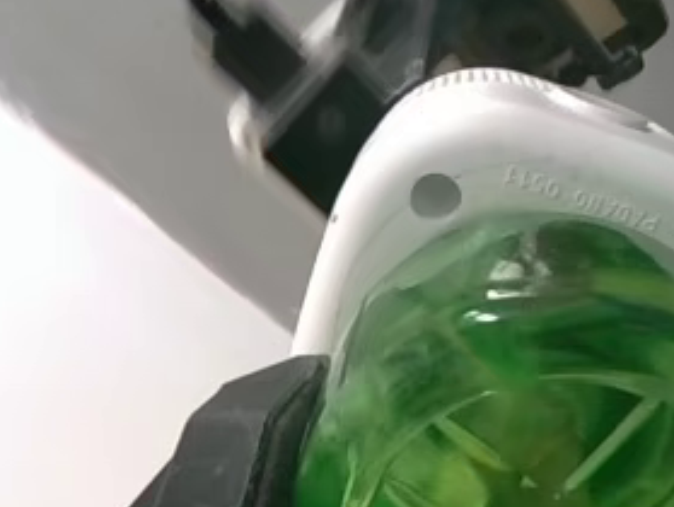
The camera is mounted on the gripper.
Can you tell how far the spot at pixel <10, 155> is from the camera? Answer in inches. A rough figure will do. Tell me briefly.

Roughly 29 inches.

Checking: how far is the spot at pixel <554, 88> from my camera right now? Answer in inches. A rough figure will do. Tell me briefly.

Maybe 4 inches.

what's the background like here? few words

plain white and grey surfaces

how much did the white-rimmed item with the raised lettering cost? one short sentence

I can't tell what it cost from the photo.

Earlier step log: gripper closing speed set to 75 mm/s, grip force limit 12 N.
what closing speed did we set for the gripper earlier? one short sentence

The gripper closing speed was set to 75 mm/s.

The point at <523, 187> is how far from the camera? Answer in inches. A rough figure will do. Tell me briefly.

Approximately 4 inches.

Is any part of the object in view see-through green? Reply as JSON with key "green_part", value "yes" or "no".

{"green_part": "yes"}

